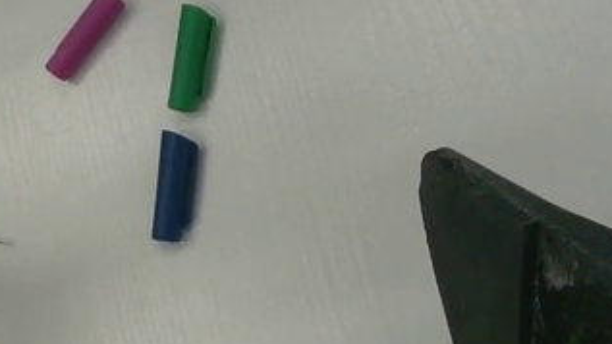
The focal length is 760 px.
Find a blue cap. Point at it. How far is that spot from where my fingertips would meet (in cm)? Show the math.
Where the fingertips would meet: at (196, 168), depth ≈ 15.0 cm
Blue cap: at (178, 153), depth ≈ 28.7 cm
Ahead = object depth - fingertip depth = 28.7 - 15.0 = 13.7 cm
Right of the fingertips ≈ -0.8 cm
Down from the fingertips ≈ 0.9 cm
Total distance = √(ahead² + right² + down²) = √(13.7² + (-0.8)² + 0.9²) = 13.8 cm
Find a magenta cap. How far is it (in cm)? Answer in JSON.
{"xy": [101, 14], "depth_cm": 31.3}
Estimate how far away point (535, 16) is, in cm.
26.2
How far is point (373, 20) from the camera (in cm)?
28.2
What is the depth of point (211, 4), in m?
0.306
